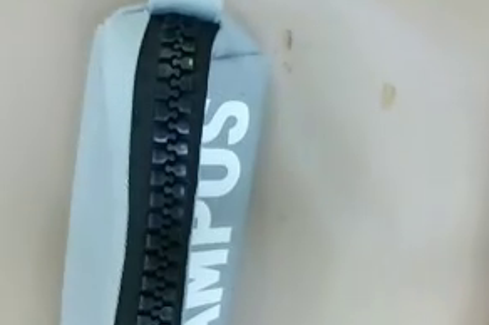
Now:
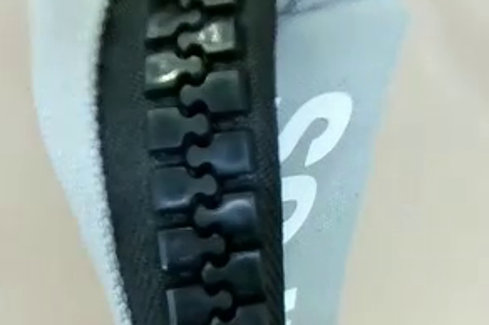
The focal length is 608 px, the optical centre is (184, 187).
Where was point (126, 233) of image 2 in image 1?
on the gripper
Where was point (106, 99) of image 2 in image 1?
moved
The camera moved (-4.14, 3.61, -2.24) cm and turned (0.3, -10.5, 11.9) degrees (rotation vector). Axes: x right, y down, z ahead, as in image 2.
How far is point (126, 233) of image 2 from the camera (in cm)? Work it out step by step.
Match in image 1: it moves with the camera, so can't triangulate
Depth: about 8.2 cm
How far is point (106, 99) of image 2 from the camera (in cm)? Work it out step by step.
Match in image 1: it moved, so can't triangulate
Depth: about 8.1 cm
